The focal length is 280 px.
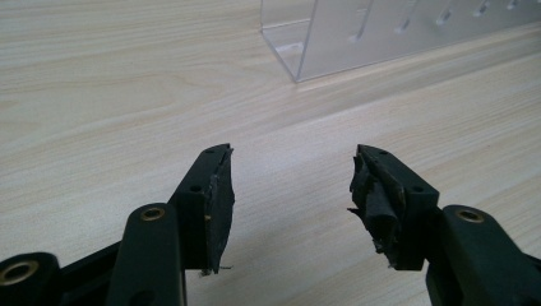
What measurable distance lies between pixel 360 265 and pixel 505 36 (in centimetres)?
27.0

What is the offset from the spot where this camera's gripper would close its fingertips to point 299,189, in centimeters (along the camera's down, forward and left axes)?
(1.3, 4.2, -0.6)

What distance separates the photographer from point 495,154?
183 millimetres

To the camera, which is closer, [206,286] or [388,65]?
[206,286]

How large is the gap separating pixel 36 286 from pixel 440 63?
0.276 metres

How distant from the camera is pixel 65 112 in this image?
168mm

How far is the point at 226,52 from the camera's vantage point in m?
0.210

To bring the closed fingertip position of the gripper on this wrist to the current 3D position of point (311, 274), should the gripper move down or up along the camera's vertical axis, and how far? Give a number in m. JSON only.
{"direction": "down", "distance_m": 0.051}

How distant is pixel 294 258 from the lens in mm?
136

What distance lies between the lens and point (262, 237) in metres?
0.140

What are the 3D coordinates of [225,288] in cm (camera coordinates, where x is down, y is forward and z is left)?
(6.2, 12.6, 2.1)

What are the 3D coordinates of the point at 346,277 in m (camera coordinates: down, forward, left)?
(0.060, 0.133, -0.037)

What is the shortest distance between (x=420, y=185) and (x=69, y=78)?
21.3cm

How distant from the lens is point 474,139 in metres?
0.189

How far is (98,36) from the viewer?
0.681 feet

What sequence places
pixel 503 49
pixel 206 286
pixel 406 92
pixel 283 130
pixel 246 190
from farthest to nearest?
pixel 503 49, pixel 406 92, pixel 283 130, pixel 246 190, pixel 206 286

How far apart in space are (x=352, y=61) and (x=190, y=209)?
6.99 inches

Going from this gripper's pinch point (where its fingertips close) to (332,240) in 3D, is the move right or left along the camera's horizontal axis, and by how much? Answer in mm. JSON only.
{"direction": "right", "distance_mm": 22}

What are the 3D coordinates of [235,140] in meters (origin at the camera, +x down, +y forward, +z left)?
(-0.008, 0.169, 0.022)

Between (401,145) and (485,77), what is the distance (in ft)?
0.387

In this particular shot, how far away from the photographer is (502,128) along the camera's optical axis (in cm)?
19.7

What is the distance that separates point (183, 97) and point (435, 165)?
169mm

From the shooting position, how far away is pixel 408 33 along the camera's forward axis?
20.2cm

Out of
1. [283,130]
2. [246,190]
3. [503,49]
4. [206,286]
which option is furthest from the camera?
[503,49]

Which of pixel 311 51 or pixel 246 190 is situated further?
pixel 311 51

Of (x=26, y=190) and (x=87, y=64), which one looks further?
(x=87, y=64)

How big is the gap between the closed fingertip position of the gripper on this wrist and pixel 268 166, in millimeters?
50
